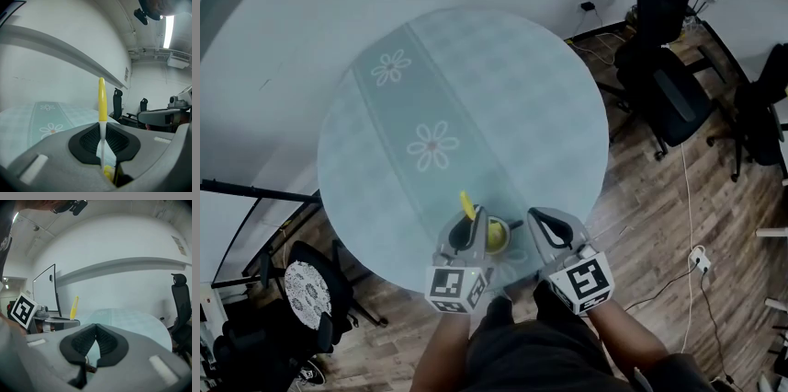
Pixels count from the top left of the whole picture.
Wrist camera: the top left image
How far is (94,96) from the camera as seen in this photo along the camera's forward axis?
4.186 ft

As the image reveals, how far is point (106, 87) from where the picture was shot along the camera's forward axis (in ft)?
4.98

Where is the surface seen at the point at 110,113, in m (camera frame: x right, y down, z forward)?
(0.516, 0.656, 2.016)

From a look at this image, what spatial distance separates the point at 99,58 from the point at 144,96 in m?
2.58

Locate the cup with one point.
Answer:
[108, 174]

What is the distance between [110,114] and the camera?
1992 mm

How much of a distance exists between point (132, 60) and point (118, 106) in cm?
286.6

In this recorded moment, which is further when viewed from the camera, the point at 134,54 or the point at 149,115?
the point at 134,54

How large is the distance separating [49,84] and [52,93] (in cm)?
11.5

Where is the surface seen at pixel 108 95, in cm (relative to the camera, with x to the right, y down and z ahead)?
(36.5, -2.8, 166.6)

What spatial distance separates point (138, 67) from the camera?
2254 mm

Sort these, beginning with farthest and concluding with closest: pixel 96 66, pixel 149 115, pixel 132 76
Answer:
1. pixel 132 76
2. pixel 96 66
3. pixel 149 115

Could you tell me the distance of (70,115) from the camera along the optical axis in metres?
0.49

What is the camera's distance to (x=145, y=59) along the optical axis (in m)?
1.91

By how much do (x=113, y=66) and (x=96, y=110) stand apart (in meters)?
1.18

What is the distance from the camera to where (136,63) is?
2.35 metres

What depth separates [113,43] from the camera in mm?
1096

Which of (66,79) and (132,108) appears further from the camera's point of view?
(132,108)
